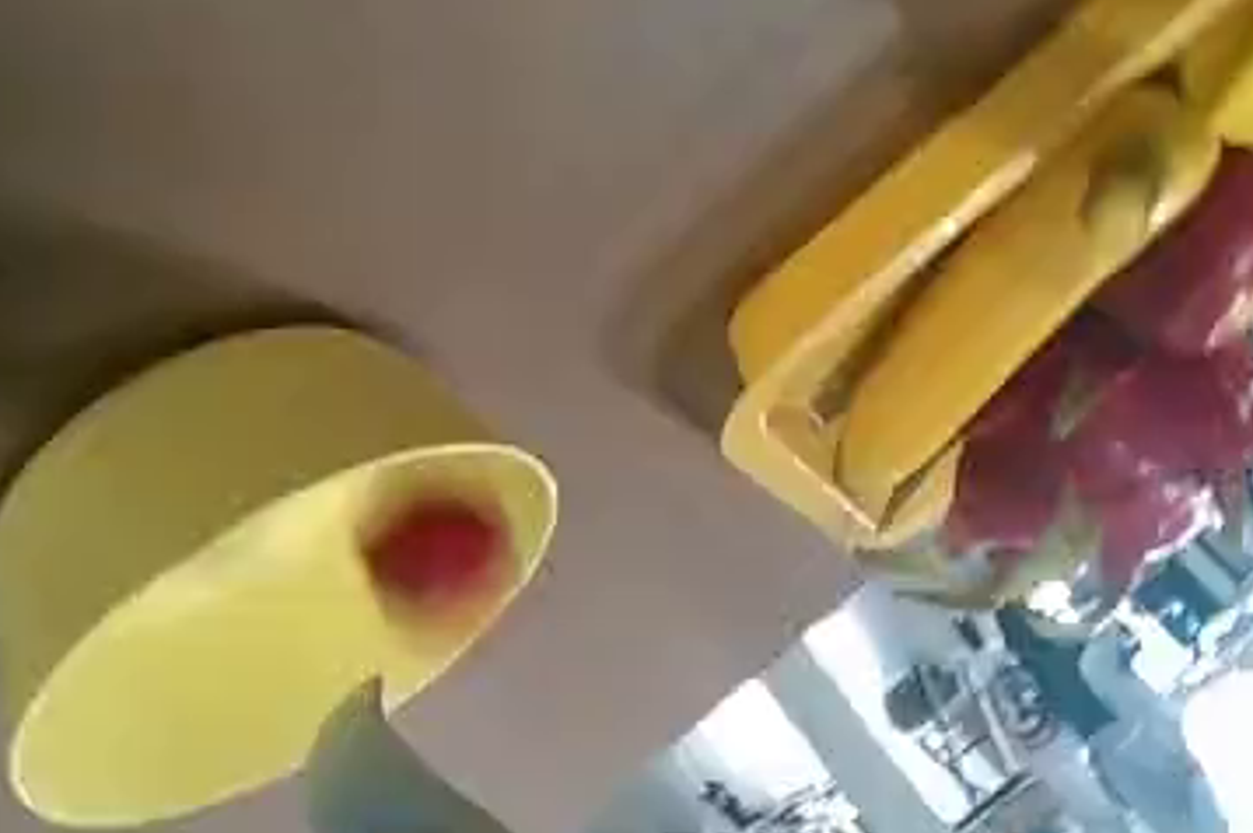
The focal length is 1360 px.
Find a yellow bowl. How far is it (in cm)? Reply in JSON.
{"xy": [211, 677], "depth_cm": 31.0}
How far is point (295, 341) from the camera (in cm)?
25.3
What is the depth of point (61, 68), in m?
0.189
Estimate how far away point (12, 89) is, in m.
0.186
